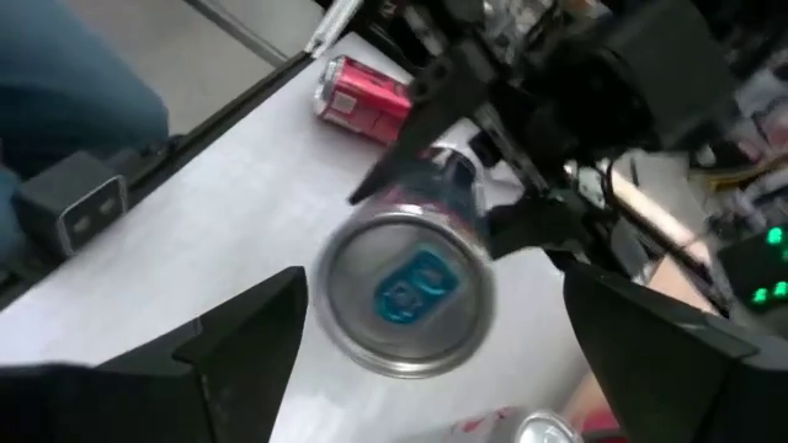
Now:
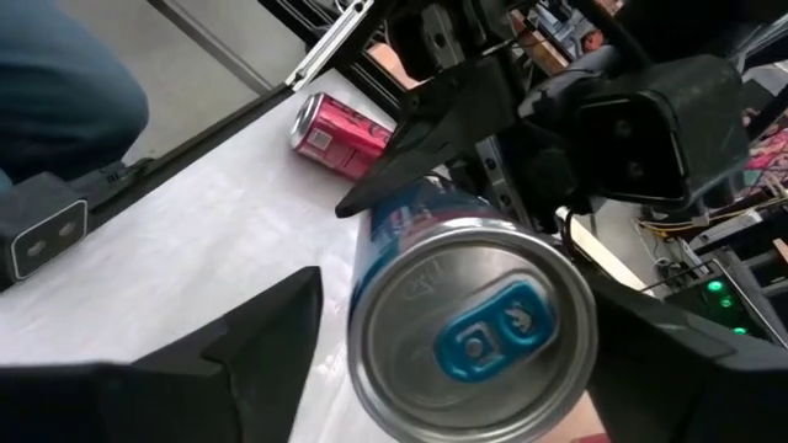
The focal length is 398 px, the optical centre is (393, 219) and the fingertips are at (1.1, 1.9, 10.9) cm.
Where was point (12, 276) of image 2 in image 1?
[66, 250]
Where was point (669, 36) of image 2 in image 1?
out of view
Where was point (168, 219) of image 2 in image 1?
[201, 194]
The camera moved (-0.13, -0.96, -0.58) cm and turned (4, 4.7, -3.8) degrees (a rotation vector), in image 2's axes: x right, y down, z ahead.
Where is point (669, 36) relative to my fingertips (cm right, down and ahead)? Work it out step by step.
In image 1: out of view, so can't triangulate
Estimated depth ≈ 18.4 cm
Right of the camera ≈ 12.9 cm
Down from the camera ≈ -8.6 cm
Offset = (right, down, depth) − fingertips = (12.9, -8.6, 18.4) − (1.1, 1.9, 10.9) = (11.8, -10.5, 7.5) cm
Is that point where the fingertips would close? no
